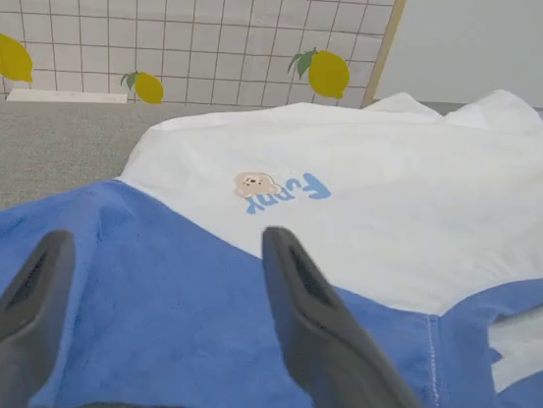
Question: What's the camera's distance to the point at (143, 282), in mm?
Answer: 212 mm.

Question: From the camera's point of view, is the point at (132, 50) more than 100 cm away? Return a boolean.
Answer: False

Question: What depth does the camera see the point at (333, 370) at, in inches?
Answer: 3.0 in.

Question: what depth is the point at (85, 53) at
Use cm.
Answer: 80.7 cm.

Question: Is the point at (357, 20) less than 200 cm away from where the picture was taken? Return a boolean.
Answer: True

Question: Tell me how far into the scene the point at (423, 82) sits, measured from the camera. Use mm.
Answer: 1205 mm.

